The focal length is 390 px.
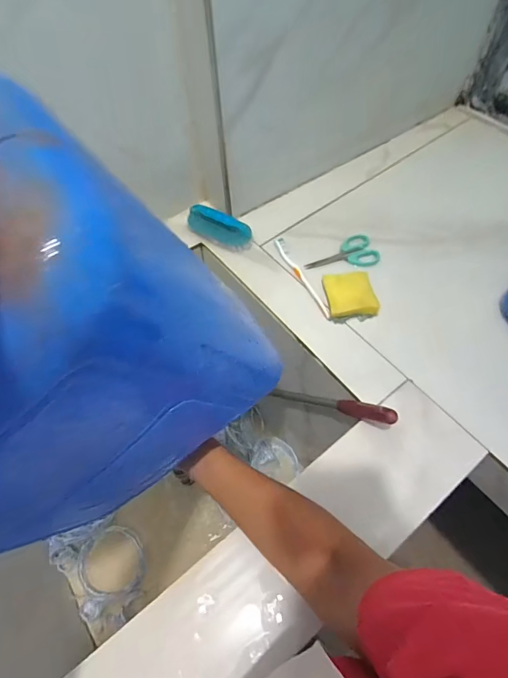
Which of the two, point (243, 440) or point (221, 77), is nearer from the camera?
point (221, 77)

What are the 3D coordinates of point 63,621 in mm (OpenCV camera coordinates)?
(-340, 503, 699)

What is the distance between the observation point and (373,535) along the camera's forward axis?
45.4 centimetres

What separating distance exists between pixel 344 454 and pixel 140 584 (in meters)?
0.538

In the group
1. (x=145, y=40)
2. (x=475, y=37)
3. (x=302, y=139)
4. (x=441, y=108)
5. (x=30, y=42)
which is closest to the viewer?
(x=30, y=42)

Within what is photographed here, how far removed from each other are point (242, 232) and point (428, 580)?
543 mm

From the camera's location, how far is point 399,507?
45.6 centimetres

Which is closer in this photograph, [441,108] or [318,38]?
[318,38]

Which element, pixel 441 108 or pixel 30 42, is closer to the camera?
pixel 30 42

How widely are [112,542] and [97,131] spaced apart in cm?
73.9

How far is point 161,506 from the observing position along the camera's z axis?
32.79 inches

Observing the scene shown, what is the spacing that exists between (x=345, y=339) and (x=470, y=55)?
670 millimetres

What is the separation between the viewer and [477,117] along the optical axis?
32.62 inches

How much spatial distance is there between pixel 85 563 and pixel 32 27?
2.809 feet

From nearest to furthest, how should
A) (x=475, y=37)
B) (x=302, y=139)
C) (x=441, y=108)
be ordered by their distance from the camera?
(x=302, y=139) → (x=475, y=37) → (x=441, y=108)

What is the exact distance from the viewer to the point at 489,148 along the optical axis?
0.798 meters

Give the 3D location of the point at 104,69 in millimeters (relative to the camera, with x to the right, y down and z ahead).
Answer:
(-193, -348, 506)

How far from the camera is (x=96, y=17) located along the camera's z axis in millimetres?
466

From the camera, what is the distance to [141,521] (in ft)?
2.668

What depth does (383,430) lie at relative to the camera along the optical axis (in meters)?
0.496

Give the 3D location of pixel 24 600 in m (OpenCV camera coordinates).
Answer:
(-0.374, 0.425, 0.638)

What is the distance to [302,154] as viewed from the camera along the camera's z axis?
2.241 feet

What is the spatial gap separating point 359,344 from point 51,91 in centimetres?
52.1
